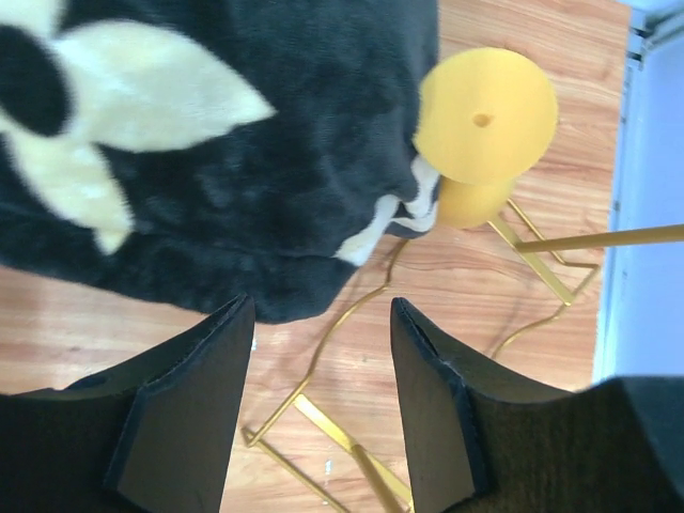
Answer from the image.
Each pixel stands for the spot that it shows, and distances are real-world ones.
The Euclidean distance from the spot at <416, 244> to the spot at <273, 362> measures 17.5 cm.
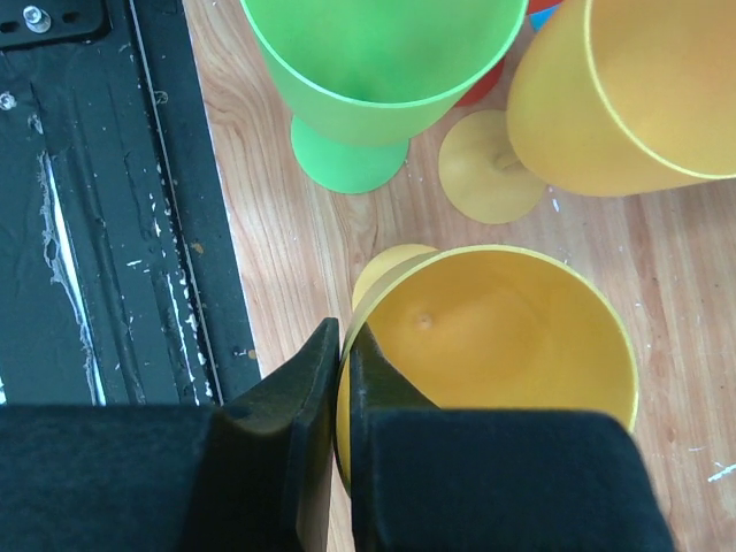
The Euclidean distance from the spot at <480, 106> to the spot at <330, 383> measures 25.0 cm.
